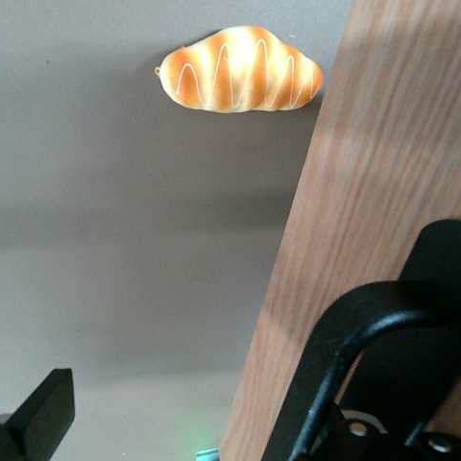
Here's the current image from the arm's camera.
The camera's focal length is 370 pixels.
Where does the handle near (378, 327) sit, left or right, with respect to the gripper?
Right.
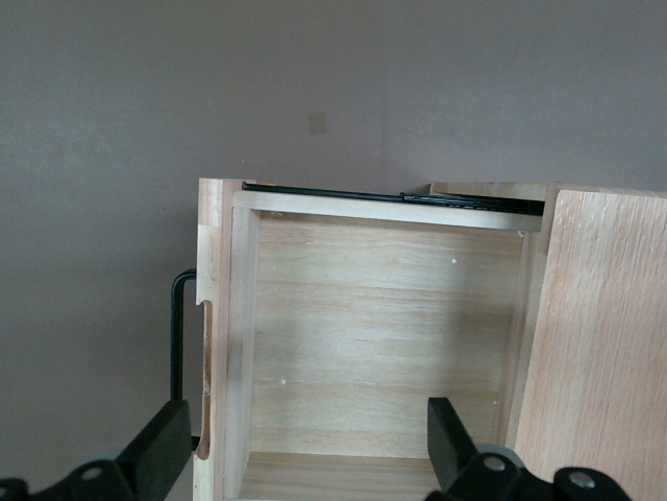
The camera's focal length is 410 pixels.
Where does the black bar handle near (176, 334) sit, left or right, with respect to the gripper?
Left.
